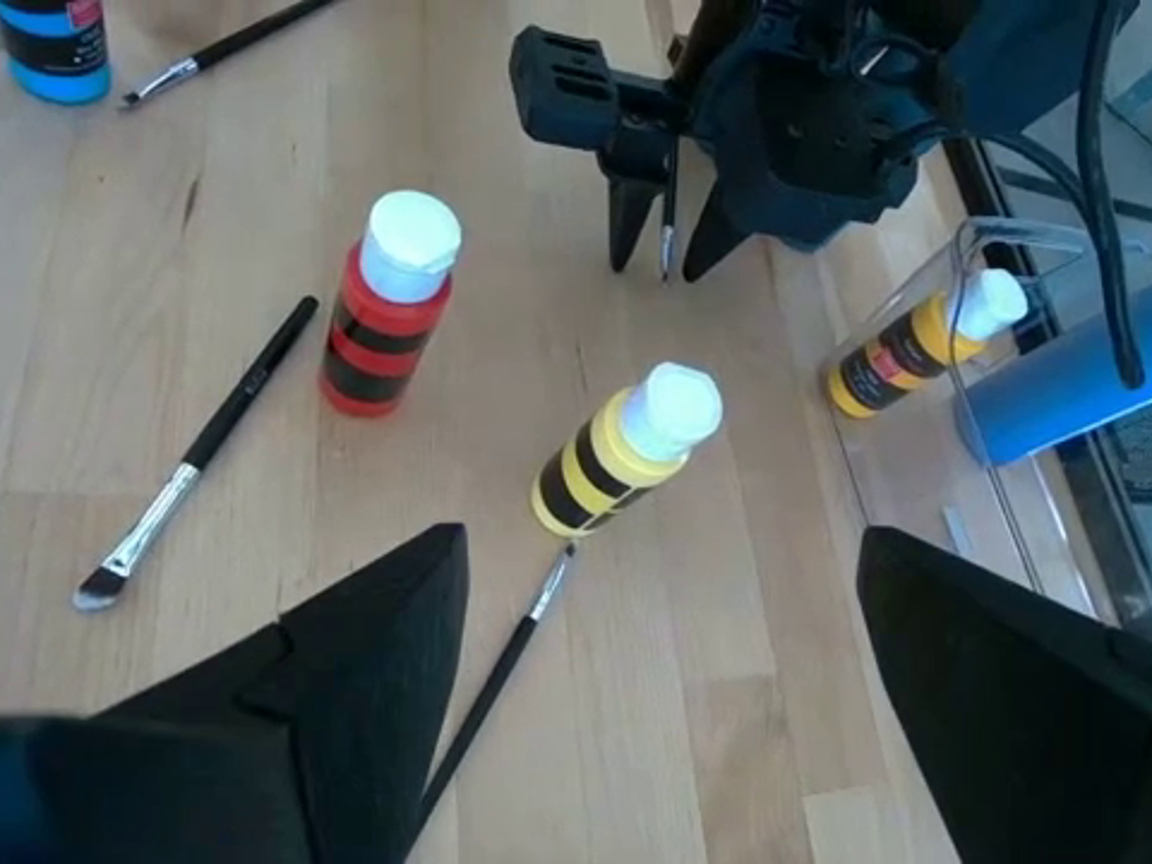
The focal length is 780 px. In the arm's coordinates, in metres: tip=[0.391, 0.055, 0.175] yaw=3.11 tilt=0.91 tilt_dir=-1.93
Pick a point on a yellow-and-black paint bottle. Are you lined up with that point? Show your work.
Yellow-and-black paint bottle: pixel (632, 445)
Where the gripper would land if lowered vertically: (418, 719)
Error right in the picture ≈ 0.047 m
Error up in the picture ≈ 0.078 m
Picture right, in the arm's axes = (cos(yaw), sin(yaw)) = (cos(3.11), sin(3.11)) = (-1.000, 0.032)
Picture up, in the arm's axes = (-sin(yaw), cos(yaw)) = (-0.032, -1.000)
Move = error right × picture right + error up × picture up = 0.047 × (-1.000, 0.032) + 0.078 × (-0.032, -1.000) = (-0.049, -0.076) m
New position = tip + move = (0.391, 0.055) + (-0.049, -0.076) = (0.342, -0.021) m
Length of the move = √((-0.049)² + (-0.076)²) = 0.090 m
Lined up (within 0.02 m)? 0.090 ≥ 0.02, so no
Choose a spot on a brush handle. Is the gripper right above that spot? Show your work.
Brush handle: pixel (226, 418)
Where the gripper would land if lowered vertically: (418, 719)
Error right in the picture ≈ -0.080 m
Error up in the picture ≈ 0.096 m
Picture right, in the arm's axes = (cos(yaw), sin(yaw)) = (cos(3.11), sin(3.11)) = (-1.000, 0.032)
Picture up, in the arm's axes = (-sin(yaw), cos(yaw)) = (-0.032, -1.000)
Move = error right × picture right + error up × picture up = -0.080 × (-1.000, 0.032) + 0.096 × (-0.032, -1.000) = (0.077, -0.099) m
New position = tip + move = (0.391, 0.055) + (0.077, -0.099) = (0.468, -0.044) m
Length of the move = √(0.077² + (-0.099)²) = 0.125 m
Lined up (within 0.02 m)? 0.125 ≥ 0.02, so no
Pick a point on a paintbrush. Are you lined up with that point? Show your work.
Paintbrush: pixel (99, 591)
Where the gripper would land if lowered vertically: (418, 719)
Error right in the picture ≈ -0.103 m
Error up in the picture ≈ 0.031 m
Picture right, in the arm's axes = (cos(yaw), sin(yaw)) = (cos(3.11), sin(3.11)) = (-1.000, 0.032)
Picture up, in the arm's axes = (-sin(yaw), cos(yaw)) = (-0.032, -1.000)
Move = error right × picture right + error up × picture up = -0.103 × (-1.000, 0.032) + 0.031 × (-0.032, -1.000) = (0.102, -0.034) m
New position = tip + move = (0.391, 0.055) + (0.102, -0.034) = (0.493, 0.021) m
Length of the move = √(0.102² + (-0.034)²) = 0.108 m
Lined up (within 0.02 m)? 0.108 ≥ 0.02, so no
